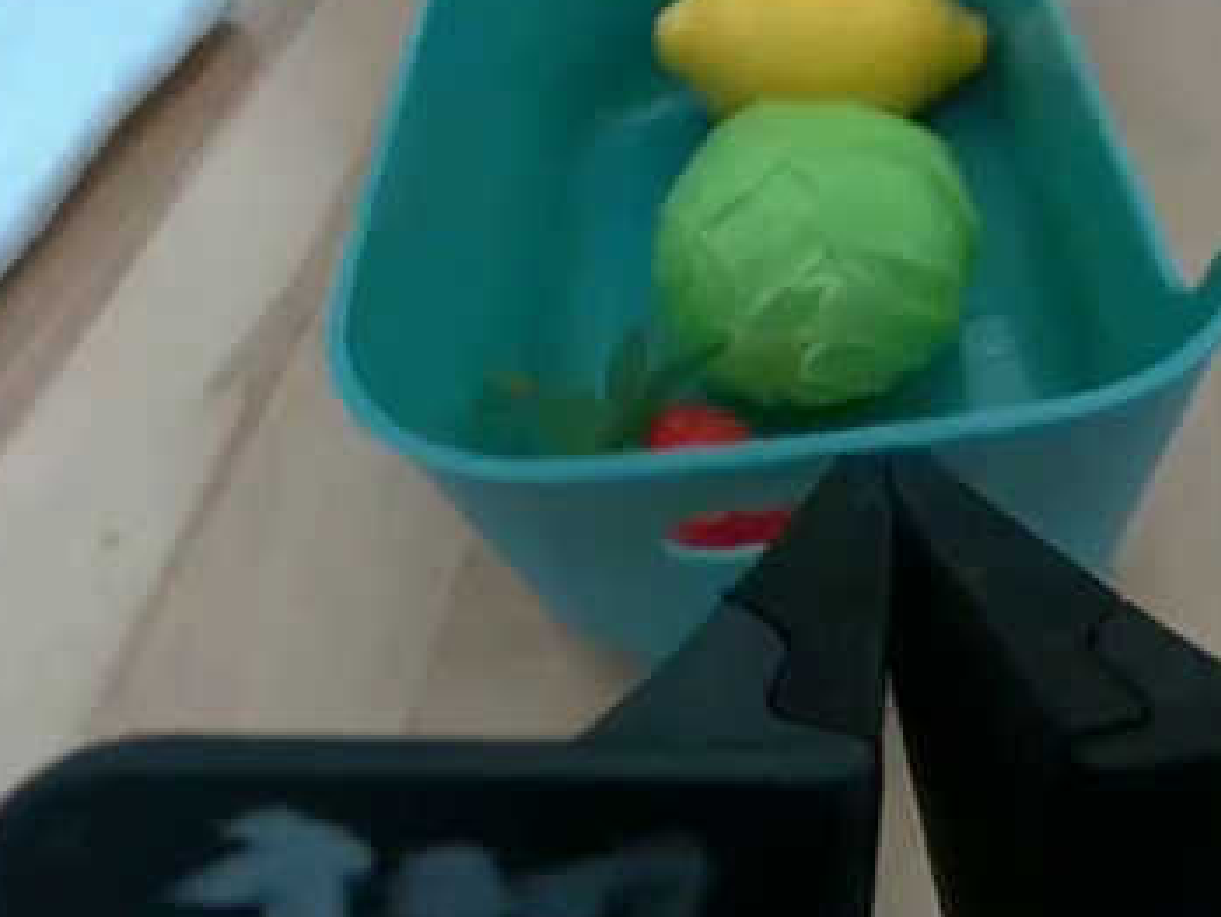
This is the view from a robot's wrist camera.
In terms of depth, which comes first from the camera: the green fruit located at <820, 225> or the yellow lemon-shaped fruit located at <813, 22>? Tell me briefly. Going with the green fruit.
What is the direct line distance between the yellow lemon-shaped fruit located at <813, 22> and the green fruit located at <820, 225>? Tell me briefly. It's about 0.057 m.
Tell me the width of the green fruit located at <820, 225> in the real world. Tell me briefly. Best guess: 0.048 m.
